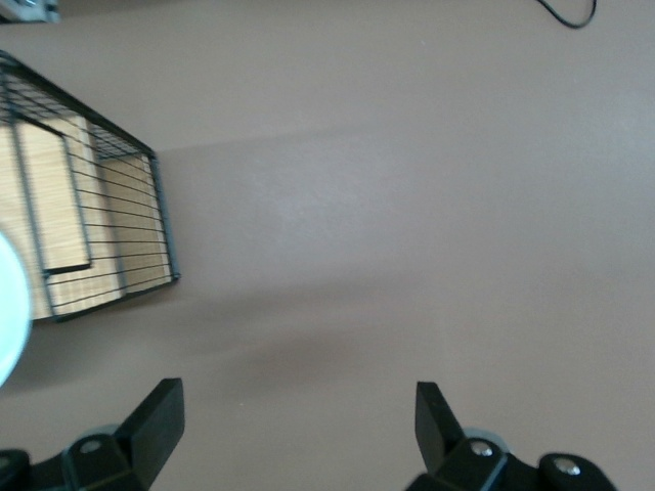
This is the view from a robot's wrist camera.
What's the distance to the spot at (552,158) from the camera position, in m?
Depth: 0.510 meters.
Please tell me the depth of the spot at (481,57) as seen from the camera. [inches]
Roughly 19.7 inches.
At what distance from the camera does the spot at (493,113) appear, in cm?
The depth is 50.2 centimeters.
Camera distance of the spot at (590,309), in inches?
20.4 inches.
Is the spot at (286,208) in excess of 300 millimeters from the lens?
yes
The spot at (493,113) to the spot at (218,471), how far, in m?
Estimated: 0.562 meters.
